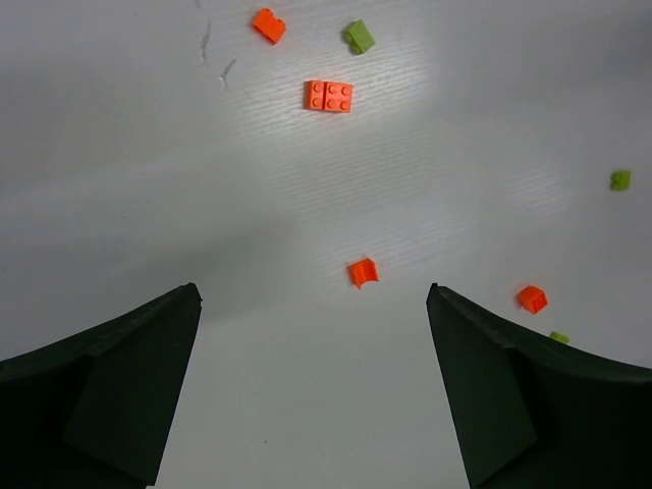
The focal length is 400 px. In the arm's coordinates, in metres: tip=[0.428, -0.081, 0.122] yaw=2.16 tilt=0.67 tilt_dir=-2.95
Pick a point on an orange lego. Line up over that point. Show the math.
Orange lego: at (363, 272)
Spot straight below the gripper: (266, 231)
Offset right in the image ≈ 0.066 m
Offset up in the image ≈ -0.033 m
Image right, in the arm's axes = (cos(yaw), sin(yaw)) = (cos(2.16), sin(2.16)) = (-0.556, 0.831)
Image up, in the arm's axes = (-sin(yaw), cos(yaw)) = (-0.831, -0.556)
Move = offset right × image right + offset up × image up = 0.066 × (-0.556, 0.831) + (-0.033) × (-0.831, -0.556) = (-0.009, 0.073) m
Goal = tip + move = (0.428, -0.081) + (-0.009, 0.073) = (0.419, -0.008) m
Distance to move = √((-0.009)² + 0.073²) = 0.074 m
Lined up to begin with (within 0.02 m)? 0.074 ≥ 0.02, so no
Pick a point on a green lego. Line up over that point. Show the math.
Green lego: at (359, 38)
Spot straight below the gripper: (266, 231)
Offset right in the image ≈ 0.058 m
Offset up in the image ≈ 0.113 m
Image right, in the arm's axes = (cos(yaw), sin(yaw)) = (cos(2.16), sin(2.16)) = (-0.556, 0.831)
Image up, in the arm's axes = (-sin(yaw), cos(yaw)) = (-0.831, -0.556)
Move = offset right × image right + offset up × image up = 0.058 × (-0.556, 0.831) + 0.113 × (-0.831, -0.556) = (-0.126, -0.015) m
Goal = tip + move = (0.428, -0.081) + (-0.126, -0.015) = (0.302, -0.096) m
Distance to move = √((-0.126)² + (-0.015)²) = 0.127 m
Lined up to begin with (within 0.02 m)? 0.127 ≥ 0.02, so no
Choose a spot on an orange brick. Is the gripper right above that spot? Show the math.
Orange brick: at (533, 300)
Spot straight below the gripper: (266, 231)
Offset right in the image ≈ 0.217 m
Offset up in the image ≈ -0.074 m
Image right, in the arm's axes = (cos(yaw), sin(yaw)) = (cos(2.16), sin(2.16)) = (-0.556, 0.831)
Image up, in the arm's axes = (-sin(yaw), cos(yaw)) = (-0.831, -0.556)
Move = offset right × image right + offset up × image up = 0.217 × (-0.556, 0.831) + (-0.074) × (-0.831, -0.556) = (-0.059, 0.221) m
Goal = tip + move = (0.428, -0.081) + (-0.059, 0.221) = (0.369, 0.140) m
Distance to move = √((-0.059)² + 0.221²) = 0.229 m
Lined up (within 0.02 m)? 0.229 ≥ 0.02, so no
